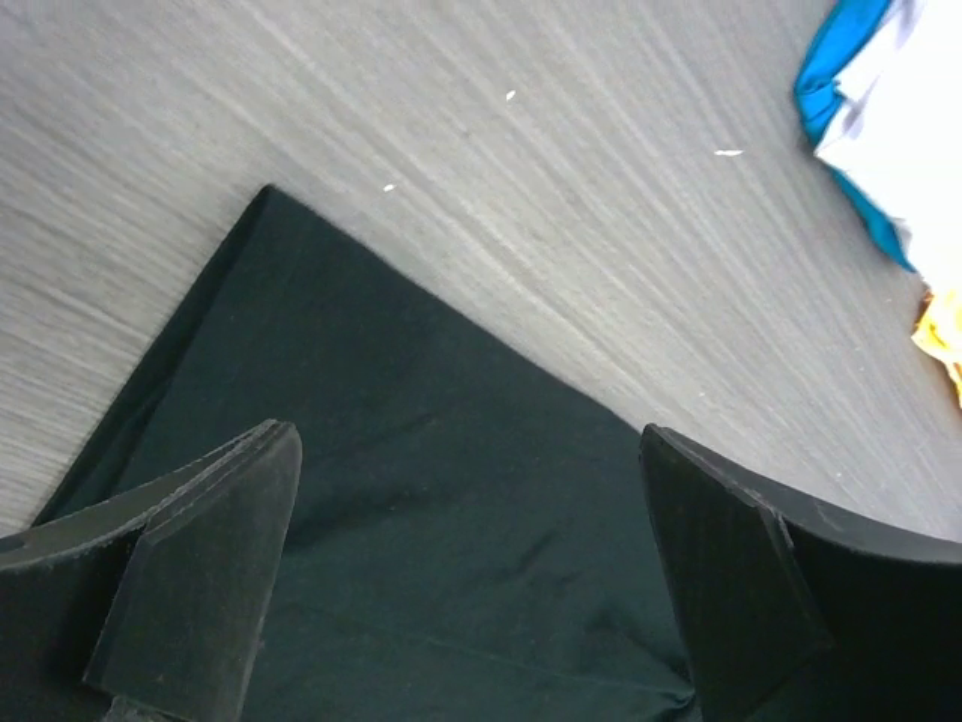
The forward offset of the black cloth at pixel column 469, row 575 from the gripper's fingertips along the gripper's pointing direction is 2.3 cm.
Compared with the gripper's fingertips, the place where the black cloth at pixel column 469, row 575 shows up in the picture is lower.
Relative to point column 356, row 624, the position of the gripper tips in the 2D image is higher.
